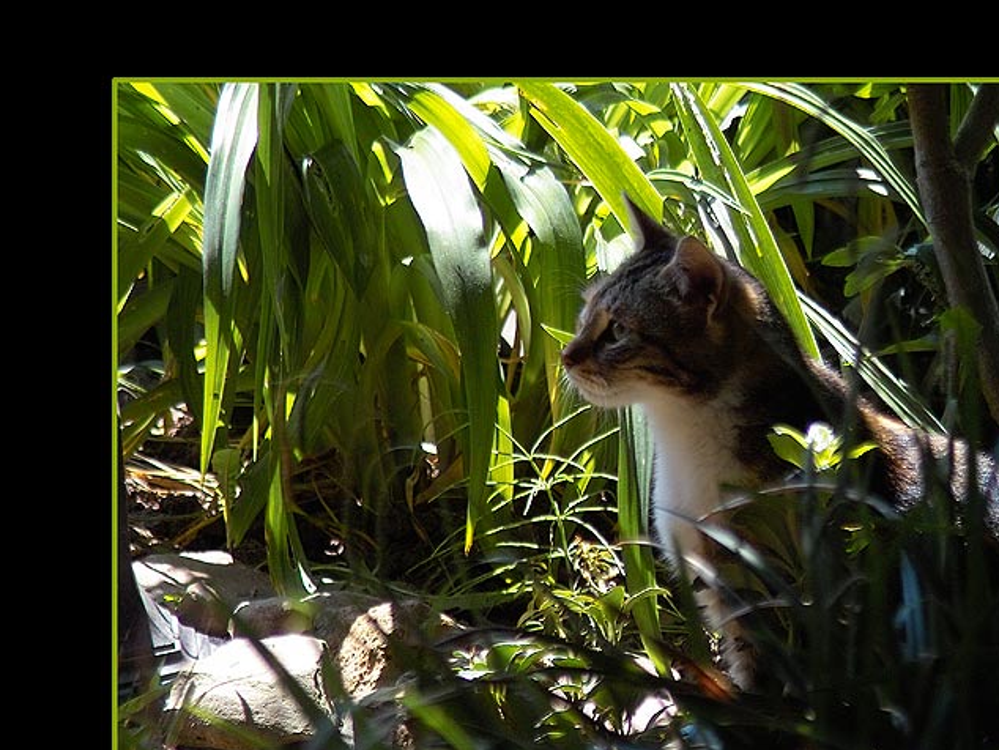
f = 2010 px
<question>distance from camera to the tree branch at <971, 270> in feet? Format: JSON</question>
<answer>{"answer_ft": 4.8}</answer>
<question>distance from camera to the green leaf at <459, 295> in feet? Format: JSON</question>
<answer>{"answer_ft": 4.9}</answer>
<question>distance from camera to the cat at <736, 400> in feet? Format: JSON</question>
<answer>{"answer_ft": 5.2}</answer>
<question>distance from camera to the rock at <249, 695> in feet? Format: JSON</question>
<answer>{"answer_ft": 4.6}</answer>
